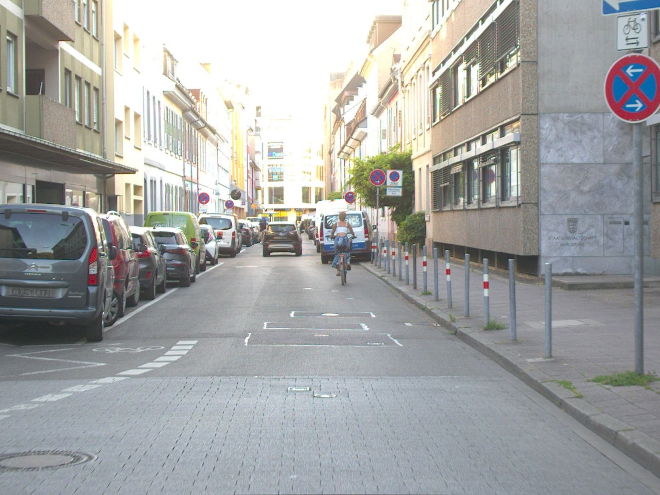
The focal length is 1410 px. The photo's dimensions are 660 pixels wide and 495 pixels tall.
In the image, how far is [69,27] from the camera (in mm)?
36710

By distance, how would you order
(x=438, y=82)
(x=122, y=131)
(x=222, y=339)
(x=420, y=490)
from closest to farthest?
1. (x=420, y=490)
2. (x=222, y=339)
3. (x=122, y=131)
4. (x=438, y=82)

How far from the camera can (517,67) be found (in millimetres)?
33848

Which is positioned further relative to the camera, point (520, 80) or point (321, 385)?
point (520, 80)

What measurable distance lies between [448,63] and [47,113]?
63.3ft

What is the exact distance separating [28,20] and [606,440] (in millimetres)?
26188

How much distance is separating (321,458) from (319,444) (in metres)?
0.64

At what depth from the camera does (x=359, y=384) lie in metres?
13.5

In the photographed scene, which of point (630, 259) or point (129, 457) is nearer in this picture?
point (129, 457)

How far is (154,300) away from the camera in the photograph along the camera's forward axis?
27939mm

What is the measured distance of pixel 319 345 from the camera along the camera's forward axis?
17.7m

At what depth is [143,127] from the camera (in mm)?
54885

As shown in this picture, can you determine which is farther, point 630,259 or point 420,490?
point 630,259

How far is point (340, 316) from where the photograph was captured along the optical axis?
23.0 meters

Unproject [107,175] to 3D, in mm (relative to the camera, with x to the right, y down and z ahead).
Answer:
(-7216, -2316, 45751)

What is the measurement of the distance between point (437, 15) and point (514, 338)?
3869cm

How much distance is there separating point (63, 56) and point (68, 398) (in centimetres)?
2819

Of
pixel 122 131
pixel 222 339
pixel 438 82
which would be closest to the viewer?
pixel 222 339

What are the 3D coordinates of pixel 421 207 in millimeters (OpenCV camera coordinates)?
(3973, -1719, 61254)

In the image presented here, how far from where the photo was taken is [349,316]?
2296 centimetres

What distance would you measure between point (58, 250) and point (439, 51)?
36.9 metres

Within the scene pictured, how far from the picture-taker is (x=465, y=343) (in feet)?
59.8

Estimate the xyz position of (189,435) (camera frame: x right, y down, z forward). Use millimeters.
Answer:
(-1004, 1333, 10100)
